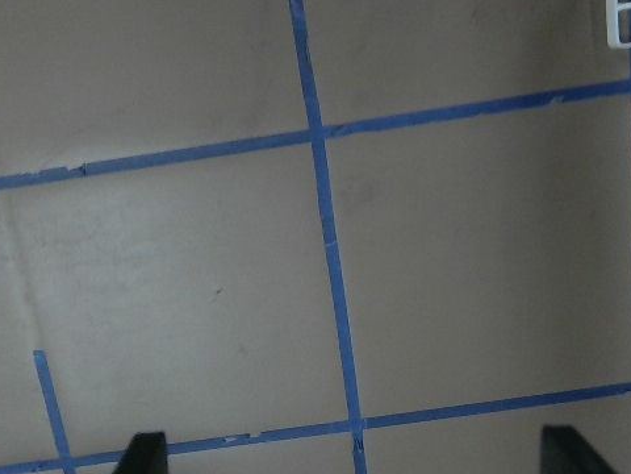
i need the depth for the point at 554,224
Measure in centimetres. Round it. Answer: 48
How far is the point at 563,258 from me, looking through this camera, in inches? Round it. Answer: 19
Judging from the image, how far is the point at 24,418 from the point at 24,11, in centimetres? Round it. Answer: 32
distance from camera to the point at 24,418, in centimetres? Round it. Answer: 51
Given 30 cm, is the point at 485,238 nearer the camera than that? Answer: no
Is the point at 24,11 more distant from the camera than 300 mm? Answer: yes
